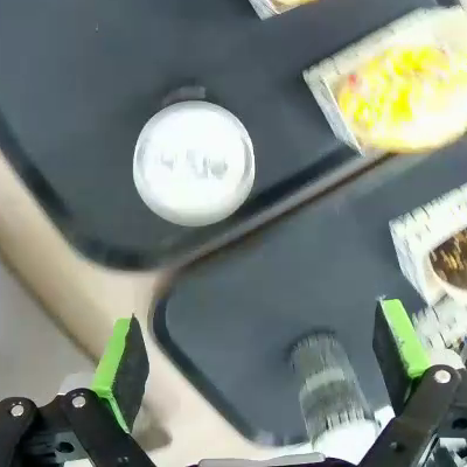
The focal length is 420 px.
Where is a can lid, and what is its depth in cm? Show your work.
Pixel: (195, 162)
Edge pixels: (194, 100), (194, 227)
Span in pixels = 227 - 100 = 127 px
Physical span ~ 5.4 cm
Depth = focal length * physical span / span in pixels = 420 * 5.4 / 127 = 17.9 cm
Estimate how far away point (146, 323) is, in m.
0.347
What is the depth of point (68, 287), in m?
0.327
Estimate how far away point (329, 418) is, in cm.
26.9
